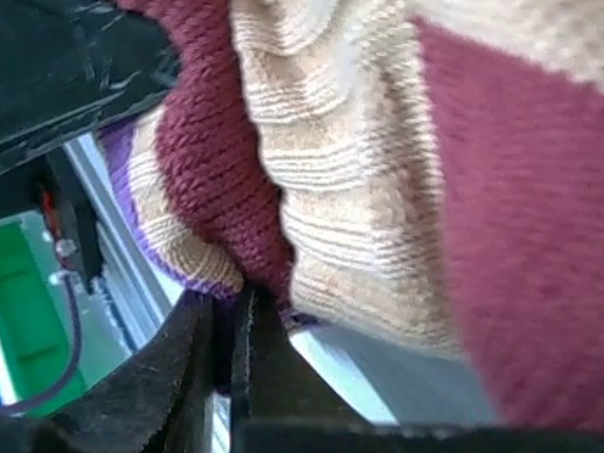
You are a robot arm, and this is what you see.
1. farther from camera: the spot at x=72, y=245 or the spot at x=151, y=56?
the spot at x=72, y=245
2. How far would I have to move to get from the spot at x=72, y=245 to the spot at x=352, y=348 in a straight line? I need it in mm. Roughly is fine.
roughly 274 mm
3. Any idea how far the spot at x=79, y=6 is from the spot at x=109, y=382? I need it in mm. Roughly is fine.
roughly 62 mm
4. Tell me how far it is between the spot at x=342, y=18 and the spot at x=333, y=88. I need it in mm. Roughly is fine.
roughly 10 mm
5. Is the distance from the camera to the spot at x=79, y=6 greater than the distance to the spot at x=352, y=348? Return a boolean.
false
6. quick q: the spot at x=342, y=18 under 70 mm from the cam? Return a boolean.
false
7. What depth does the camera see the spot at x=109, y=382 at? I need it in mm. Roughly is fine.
roughly 87 mm
